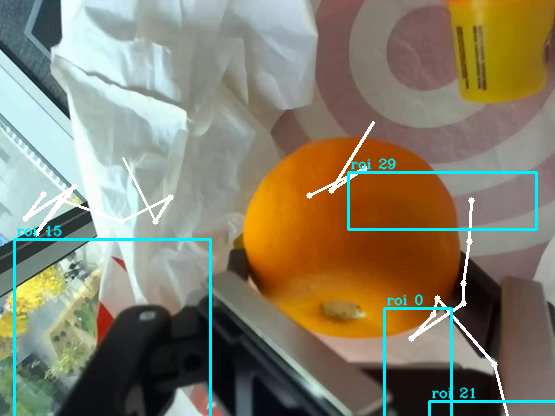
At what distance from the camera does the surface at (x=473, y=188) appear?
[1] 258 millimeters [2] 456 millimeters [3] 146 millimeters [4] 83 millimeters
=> 1
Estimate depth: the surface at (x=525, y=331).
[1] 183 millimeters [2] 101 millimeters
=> 2
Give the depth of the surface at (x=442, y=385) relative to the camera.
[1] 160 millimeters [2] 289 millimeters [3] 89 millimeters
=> 3
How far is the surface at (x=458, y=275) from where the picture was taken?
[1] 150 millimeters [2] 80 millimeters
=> 1
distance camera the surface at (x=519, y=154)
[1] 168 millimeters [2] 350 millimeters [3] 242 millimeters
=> 3
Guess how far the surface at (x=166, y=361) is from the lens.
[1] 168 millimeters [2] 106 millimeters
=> 2
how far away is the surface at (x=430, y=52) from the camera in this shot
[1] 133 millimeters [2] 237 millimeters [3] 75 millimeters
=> 2
